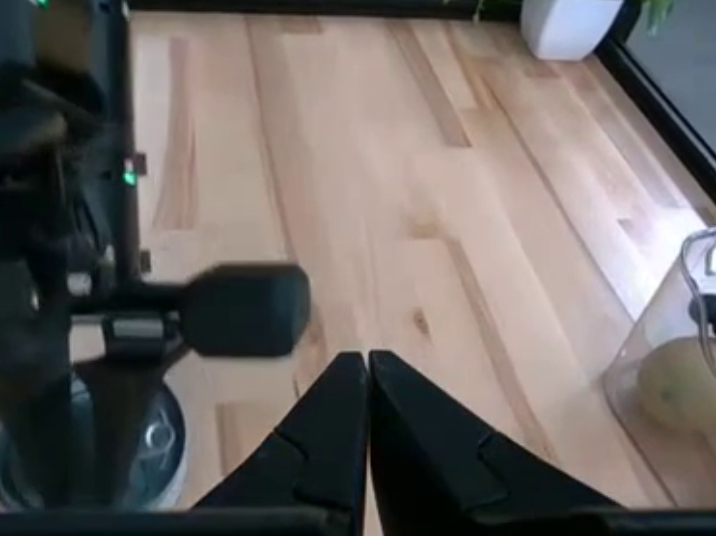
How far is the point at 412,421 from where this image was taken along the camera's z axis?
7.8 cm

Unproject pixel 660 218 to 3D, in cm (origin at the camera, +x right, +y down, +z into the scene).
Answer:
(23.1, -3.8, 49.5)

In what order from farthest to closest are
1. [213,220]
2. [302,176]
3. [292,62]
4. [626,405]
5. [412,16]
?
[412,16] > [292,62] > [302,176] > [213,220] > [626,405]

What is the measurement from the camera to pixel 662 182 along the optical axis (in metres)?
0.53

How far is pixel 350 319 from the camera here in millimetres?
381

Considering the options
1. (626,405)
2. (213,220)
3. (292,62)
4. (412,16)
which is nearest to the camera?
(626,405)

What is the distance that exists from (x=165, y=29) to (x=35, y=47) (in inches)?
17.71

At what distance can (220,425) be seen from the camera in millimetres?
321

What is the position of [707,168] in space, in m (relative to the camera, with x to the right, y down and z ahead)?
(0.283, -0.081, 0.528)

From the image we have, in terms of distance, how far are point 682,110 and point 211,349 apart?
515 mm

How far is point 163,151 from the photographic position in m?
0.45

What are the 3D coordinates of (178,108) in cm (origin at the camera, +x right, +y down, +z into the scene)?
(-14.1, -12.4, 48.5)

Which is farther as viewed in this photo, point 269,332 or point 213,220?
point 213,220

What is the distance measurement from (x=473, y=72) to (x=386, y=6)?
116 mm

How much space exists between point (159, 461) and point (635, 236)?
1.214 ft

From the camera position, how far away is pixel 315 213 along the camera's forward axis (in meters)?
0.43

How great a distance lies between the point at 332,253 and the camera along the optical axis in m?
0.41

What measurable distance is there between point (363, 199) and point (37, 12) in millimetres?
315

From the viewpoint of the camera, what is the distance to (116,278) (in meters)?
0.23

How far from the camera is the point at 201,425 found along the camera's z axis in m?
0.32

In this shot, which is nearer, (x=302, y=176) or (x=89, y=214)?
(x=89, y=214)

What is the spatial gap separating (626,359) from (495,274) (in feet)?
0.31

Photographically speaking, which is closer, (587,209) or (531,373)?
(531,373)
